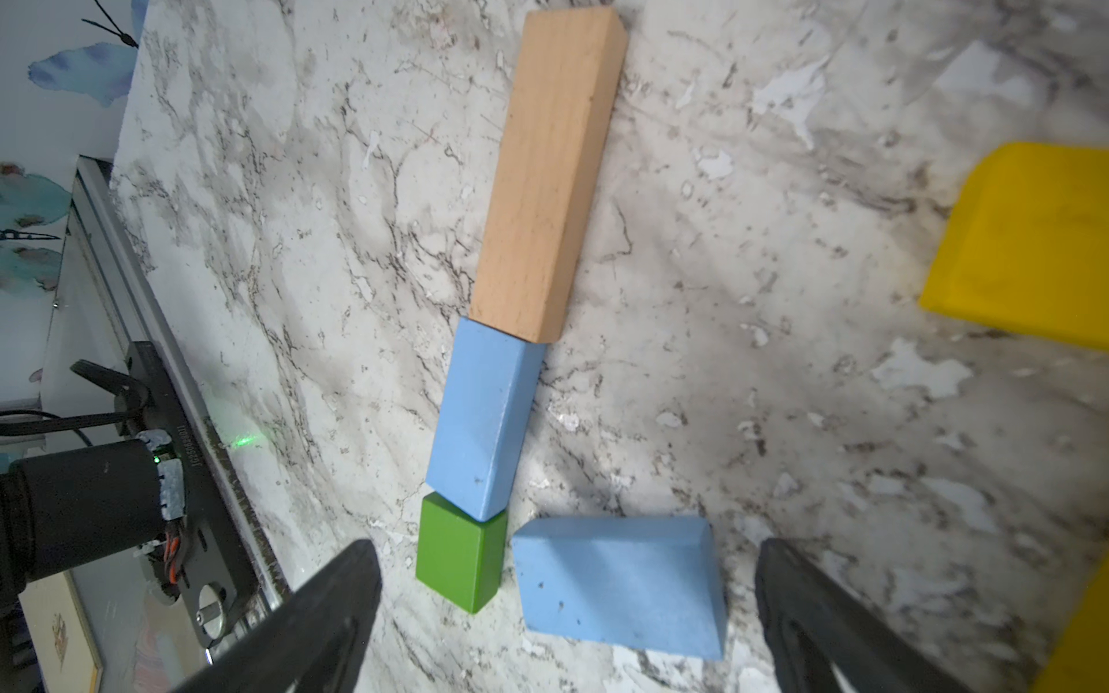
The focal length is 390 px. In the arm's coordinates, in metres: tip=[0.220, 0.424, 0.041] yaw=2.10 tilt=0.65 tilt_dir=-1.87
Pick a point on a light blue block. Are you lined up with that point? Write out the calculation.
Light blue block: pixel (484, 421)
Going straight down, the gripper lands at: (592, 529)
Error right in the picture ≈ -0.039 m
Error up in the picture ≈ 0.026 m
Picture right, in the arm's axes = (cos(yaw), sin(yaw)) = (cos(2.10), sin(2.10)) = (-0.505, 0.863)
Picture up, in the arm's axes = (-sin(yaw), cos(yaw)) = (-0.863, -0.505)
Move = error right * picture right + error up * picture up = -0.039 * (-0.505, 0.863) + 0.026 * (-0.863, -0.505) = (-0.003, -0.047) m
Target = tip + move = (0.220, 0.424) + (-0.003, -0.047) = (0.217, 0.377) m
Distance to move = sqrt((-0.003)^2 + (-0.047)^2) = 0.047 m
Lined up (within 0.02 m)? 0.047 >= 0.02, so no
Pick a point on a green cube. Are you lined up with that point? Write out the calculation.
Green cube: pixel (459, 557)
Going straight down, the gripper lands at: (592, 529)
Error right in the picture ≈ -0.051 m
Error up in the picture ≈ -0.019 m
Picture right, in the arm's axes = (cos(yaw), sin(yaw)) = (cos(2.10), sin(2.10)) = (-0.505, 0.863)
Picture up, in the arm's axes = (-sin(yaw), cos(yaw)) = (-0.863, -0.505)
Move = error right * picture right + error up * picture up = -0.051 * (-0.505, 0.863) + (-0.019) * (-0.863, -0.505) = (0.042, -0.034) m
Target = tip + move = (0.220, 0.424) + (0.042, -0.034) = (0.262, 0.390) m
Distance to move = sqrt(0.042^2 + (-0.034)^2) = 0.054 m
Lined up (within 0.02 m)? 0.054 >= 0.02, so no
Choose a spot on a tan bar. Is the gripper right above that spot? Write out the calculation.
Tan bar: pixel (549, 173)
Going straight down, the gripper lands at: (592, 529)
Error right in the picture ≈ -0.013 m
Error up in the picture ≈ 0.098 m
Picture right, in the arm's axes = (cos(yaw), sin(yaw)) = (cos(2.10), sin(2.10)) = (-0.505, 0.863)
Picture up, in the arm's axes = (-sin(yaw), cos(yaw)) = (-0.863, -0.505)
Move = error right * picture right + error up * picture up = -0.013 * (-0.505, 0.863) + 0.098 * (-0.863, -0.505) = (-0.078, -0.061) m
Target = tip + move = (0.220, 0.424) + (-0.078, -0.061) = (0.142, 0.363) m
Distance to move = sqrt((-0.078)^2 + (-0.061)^2) = 0.099 m
Lined up (within 0.02 m)? 0.099 >= 0.02, so no
